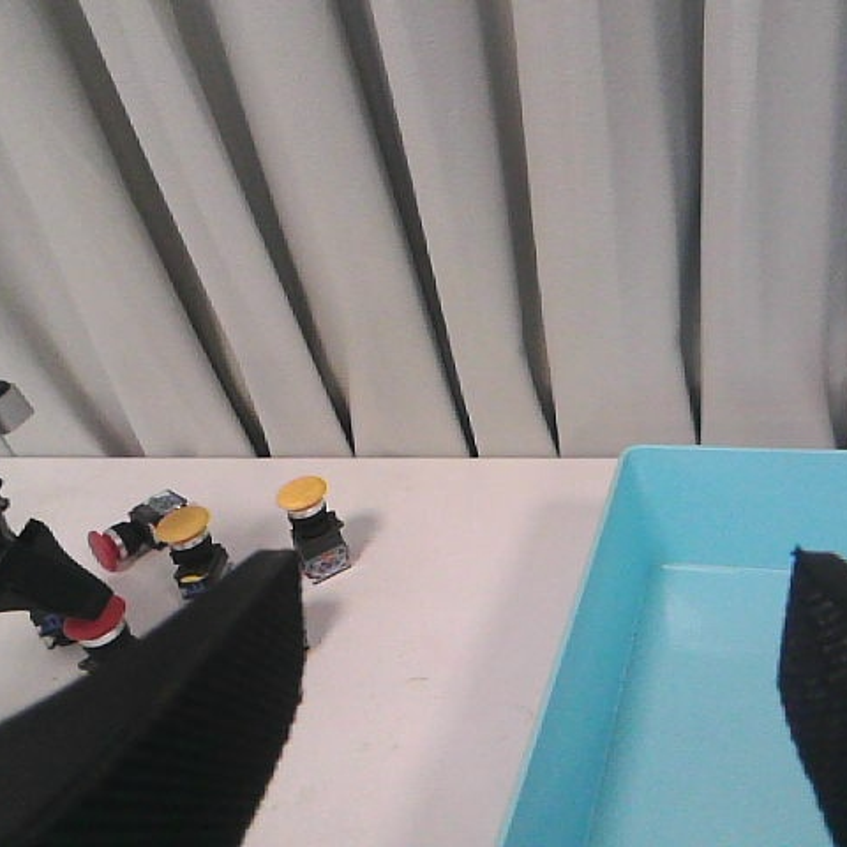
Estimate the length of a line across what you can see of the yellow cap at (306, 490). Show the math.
Real span ≈ 3.6 cm
Opposite edges: (280, 504), (324, 482)
Apparent span = sqrt((324 - 280)^2 + (504 - 482)^2) = 49 px
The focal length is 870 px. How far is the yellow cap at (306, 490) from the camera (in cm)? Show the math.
Depth = focal length * real span / apparent span = 870 * 3.6 / 49 = 63.9 cm
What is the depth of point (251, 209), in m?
0.710
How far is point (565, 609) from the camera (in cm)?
63.0
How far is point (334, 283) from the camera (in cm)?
71.6
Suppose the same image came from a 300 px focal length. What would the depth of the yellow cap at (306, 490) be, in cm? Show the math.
Depth = focal length * real span / apparent span = 300 * 3.6 / 49 = 22.0 cm
